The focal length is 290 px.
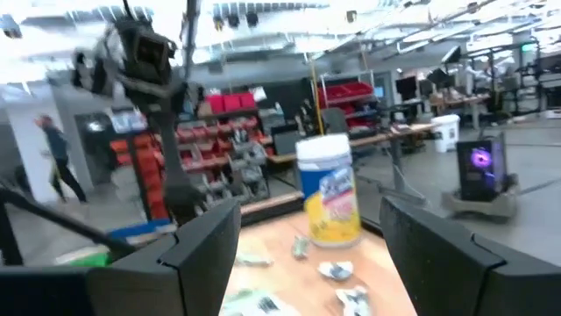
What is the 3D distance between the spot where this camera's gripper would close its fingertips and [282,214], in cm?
68.6

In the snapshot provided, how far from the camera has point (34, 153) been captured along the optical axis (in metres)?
4.508

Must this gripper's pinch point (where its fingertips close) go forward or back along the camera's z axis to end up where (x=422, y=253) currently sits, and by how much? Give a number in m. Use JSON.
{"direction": "back", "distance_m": 0.030}

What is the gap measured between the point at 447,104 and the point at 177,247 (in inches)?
212.01

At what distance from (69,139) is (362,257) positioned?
17.802 feet

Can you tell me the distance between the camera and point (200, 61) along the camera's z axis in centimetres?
482.9

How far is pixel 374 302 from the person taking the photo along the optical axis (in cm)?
38.4

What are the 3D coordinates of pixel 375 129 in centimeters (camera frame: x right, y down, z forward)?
(89.1, -28.7, 271.3)

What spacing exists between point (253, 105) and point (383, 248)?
6.538 ft

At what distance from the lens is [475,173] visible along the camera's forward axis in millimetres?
2179

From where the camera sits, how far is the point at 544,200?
2.362m

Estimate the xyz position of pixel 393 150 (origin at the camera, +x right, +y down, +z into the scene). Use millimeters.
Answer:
(1109, -91, 2843)

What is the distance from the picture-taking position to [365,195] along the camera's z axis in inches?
128.23

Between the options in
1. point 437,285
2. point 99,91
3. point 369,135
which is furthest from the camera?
point 369,135

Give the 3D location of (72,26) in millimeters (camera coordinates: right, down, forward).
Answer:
(-2973, -1881, 4008)

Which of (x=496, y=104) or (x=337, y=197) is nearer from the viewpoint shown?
(x=337, y=197)

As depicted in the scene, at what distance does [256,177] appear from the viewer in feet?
7.736

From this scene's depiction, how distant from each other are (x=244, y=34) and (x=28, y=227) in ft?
13.432

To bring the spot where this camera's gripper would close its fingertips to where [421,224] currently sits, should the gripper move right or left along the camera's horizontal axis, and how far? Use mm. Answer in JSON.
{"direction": "right", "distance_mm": 29}

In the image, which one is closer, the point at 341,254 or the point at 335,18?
the point at 341,254

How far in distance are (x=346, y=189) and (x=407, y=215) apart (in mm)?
462

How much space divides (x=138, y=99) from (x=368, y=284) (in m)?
0.460

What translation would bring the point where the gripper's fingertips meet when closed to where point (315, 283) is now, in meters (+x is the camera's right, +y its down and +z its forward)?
(0.042, 0.179, 0.343)

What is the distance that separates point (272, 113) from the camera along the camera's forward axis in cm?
497.3

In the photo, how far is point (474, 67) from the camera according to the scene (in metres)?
4.520

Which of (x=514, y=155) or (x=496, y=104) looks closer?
(x=514, y=155)

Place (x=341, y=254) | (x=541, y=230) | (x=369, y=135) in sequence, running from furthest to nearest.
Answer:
(x=369, y=135) > (x=541, y=230) > (x=341, y=254)
